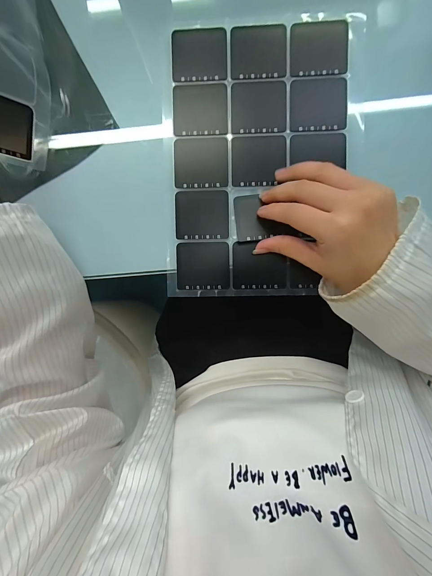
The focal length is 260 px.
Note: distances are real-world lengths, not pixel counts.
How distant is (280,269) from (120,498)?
234 millimetres

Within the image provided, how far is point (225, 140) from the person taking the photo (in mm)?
262

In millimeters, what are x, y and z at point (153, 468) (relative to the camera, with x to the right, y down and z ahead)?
(-49, 141, 200)

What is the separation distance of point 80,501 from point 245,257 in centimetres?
25.6

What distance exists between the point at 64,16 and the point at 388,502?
0.564 m

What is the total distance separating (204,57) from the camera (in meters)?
0.258

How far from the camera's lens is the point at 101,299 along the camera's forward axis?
71.6cm

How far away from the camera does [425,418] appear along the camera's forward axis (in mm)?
227

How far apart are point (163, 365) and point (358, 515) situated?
29.0cm

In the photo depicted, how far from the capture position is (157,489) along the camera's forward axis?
187mm

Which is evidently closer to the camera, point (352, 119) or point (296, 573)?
point (296, 573)

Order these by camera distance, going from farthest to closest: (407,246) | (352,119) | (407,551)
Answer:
(352,119), (407,246), (407,551)

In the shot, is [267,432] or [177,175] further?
[177,175]

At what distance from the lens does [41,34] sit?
0.832ft

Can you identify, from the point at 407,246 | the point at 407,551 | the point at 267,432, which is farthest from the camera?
the point at 267,432

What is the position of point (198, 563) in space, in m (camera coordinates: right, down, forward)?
(-0.010, 0.162, 0.150)

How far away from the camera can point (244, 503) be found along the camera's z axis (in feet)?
0.619

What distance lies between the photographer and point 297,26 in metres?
0.253

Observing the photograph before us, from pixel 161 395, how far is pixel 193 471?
0.383 feet

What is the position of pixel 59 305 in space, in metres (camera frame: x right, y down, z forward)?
(-0.153, 0.017, 0.251)

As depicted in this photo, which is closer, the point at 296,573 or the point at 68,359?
the point at 296,573

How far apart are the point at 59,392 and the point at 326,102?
0.408 m

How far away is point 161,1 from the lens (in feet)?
1.083
